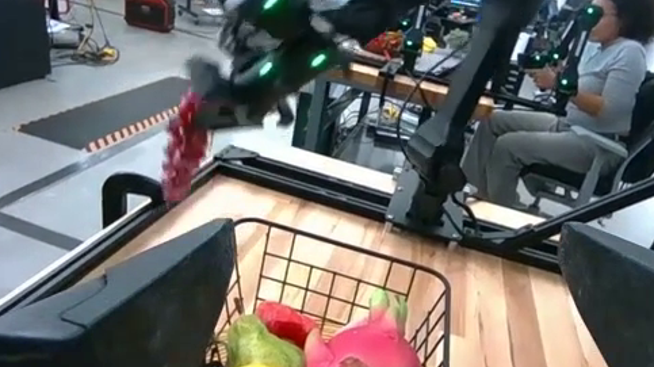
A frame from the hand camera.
What's the camera's distance to pixel <8, 18>? Roughly is fine.

2.7 m

What's the camera's distance to pixel <616, 161>? Roughly is fine.

1.7 m

What's the camera's distance to pixel <419, 44>? Roughly is fine.

1.7 m

What's the camera's distance to pixel <624, 104>? Roughly is fine.

1.7 m

What's the camera's distance to pixel <114, 138>? Roughly is fine.

2.5 m

What's the camera's distance to pixel <608, 61>? Roughly is fine.

1.7 m

